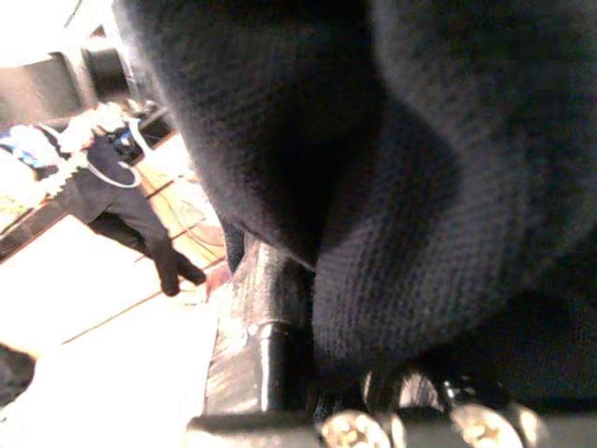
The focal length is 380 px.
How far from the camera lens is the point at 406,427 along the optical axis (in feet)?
0.204

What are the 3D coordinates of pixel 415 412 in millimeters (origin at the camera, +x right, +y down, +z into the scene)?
(20, 33, 64)

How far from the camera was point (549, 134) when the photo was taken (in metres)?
0.052

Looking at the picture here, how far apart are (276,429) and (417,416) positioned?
0.96 inches

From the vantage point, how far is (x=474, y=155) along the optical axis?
56 mm

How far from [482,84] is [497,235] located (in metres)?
0.022

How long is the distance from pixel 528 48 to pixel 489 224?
2.5 centimetres

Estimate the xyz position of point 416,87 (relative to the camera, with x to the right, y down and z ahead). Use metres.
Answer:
(0.018, -0.020, 0.056)

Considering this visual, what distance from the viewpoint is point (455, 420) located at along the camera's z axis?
65mm

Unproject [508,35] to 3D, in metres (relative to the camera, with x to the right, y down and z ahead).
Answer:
(0.029, -0.026, 0.052)

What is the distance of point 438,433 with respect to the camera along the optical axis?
2.46 inches

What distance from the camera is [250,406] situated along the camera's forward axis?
6.7 cm

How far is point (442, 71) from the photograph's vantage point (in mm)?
54

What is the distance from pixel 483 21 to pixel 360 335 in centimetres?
4.8

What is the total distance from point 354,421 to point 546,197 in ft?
0.152

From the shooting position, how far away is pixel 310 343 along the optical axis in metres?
0.060

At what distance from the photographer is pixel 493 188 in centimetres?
5.5

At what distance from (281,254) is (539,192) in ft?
0.131
